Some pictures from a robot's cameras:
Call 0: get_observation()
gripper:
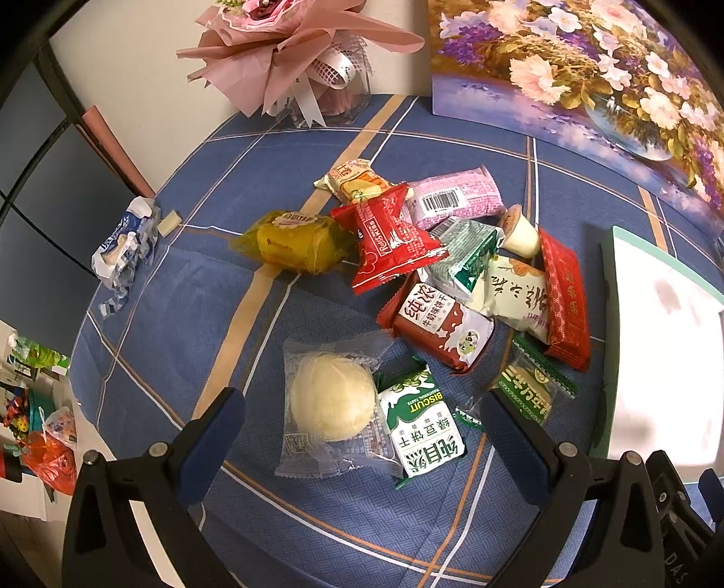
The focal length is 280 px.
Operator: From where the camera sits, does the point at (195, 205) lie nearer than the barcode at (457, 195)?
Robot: no
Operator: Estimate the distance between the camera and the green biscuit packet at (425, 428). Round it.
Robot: Depth: 16 cm.
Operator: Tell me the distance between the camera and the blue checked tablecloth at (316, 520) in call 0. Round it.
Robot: That's 16 cm.
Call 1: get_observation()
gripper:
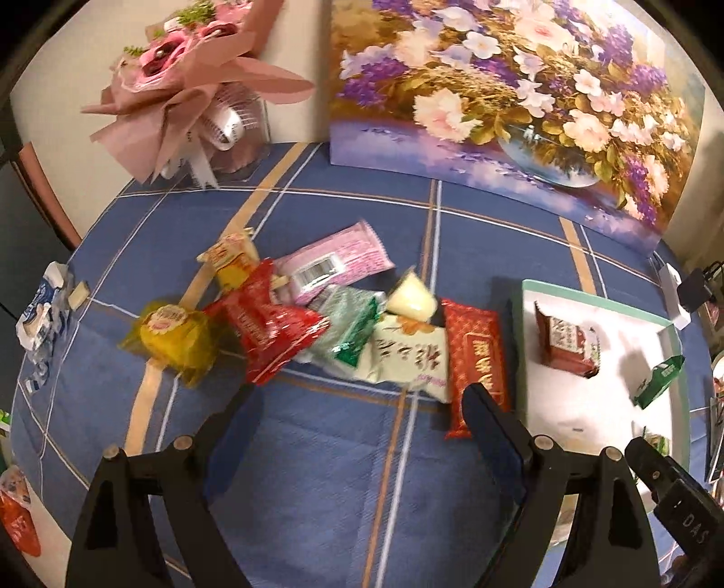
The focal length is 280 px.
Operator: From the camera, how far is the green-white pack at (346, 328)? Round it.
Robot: Depth: 19 cm.
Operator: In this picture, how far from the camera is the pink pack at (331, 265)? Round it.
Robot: The pink pack at (331, 265) sits about 23 cm away.
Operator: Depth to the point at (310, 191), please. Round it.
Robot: Depth: 34 cm.
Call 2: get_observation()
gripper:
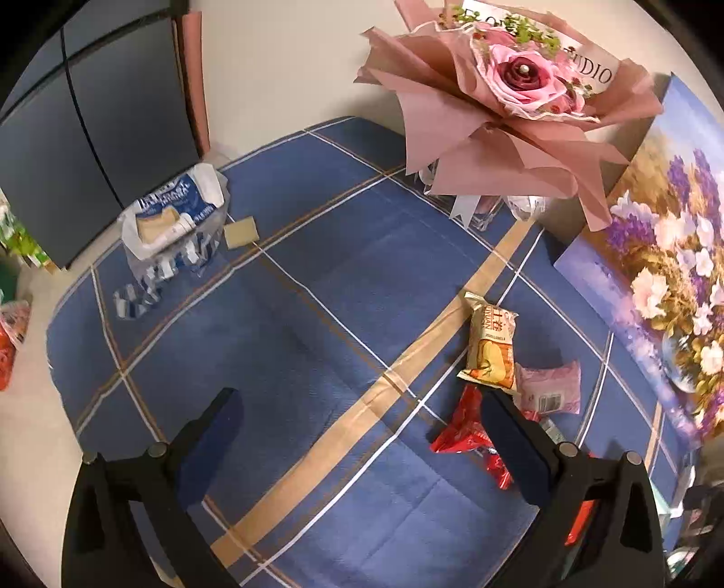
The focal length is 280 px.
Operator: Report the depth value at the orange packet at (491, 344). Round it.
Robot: I'd say 24 cm.
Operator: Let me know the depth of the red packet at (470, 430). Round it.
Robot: The camera is 20 cm from the red packet at (470, 430).
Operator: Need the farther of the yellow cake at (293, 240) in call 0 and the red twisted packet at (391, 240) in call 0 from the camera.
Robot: My answer is the yellow cake.
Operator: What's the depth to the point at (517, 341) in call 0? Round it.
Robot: Roughly 19 cm.
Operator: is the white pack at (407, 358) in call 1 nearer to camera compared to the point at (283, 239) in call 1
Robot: yes
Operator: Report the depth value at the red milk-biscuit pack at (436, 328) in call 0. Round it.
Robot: It's about 19 cm away.
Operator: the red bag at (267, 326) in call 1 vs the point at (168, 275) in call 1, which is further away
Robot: That's the point at (168, 275) in call 1.
